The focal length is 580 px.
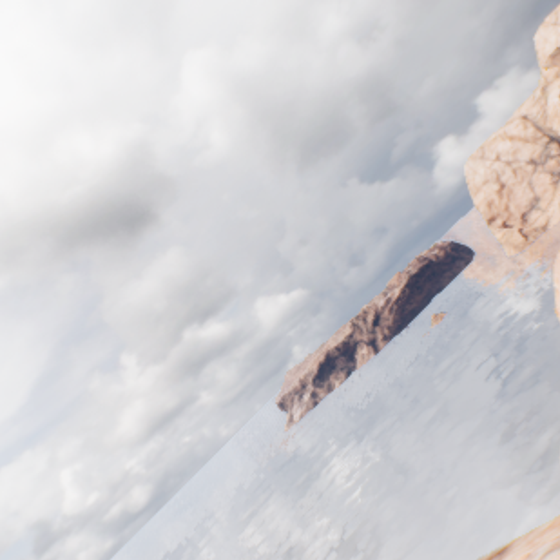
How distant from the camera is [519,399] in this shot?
252 ft

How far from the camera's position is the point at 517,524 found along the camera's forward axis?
53.2 metres

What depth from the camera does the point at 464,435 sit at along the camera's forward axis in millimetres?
80906

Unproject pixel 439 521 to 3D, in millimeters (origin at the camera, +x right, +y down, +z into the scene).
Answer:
(17648, 27119, 65522)

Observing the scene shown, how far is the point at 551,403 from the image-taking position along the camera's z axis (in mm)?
68536

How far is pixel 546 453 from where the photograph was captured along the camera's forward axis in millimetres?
59844

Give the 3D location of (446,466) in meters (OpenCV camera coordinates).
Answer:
(21.56, 24.58, 76.82)

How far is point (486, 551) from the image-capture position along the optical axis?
53337 mm

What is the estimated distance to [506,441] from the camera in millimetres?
69275

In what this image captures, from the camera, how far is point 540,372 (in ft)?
258

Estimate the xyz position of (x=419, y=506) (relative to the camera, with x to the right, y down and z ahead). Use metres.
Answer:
(17.20, 28.44, 72.97)

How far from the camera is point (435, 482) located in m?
75.2
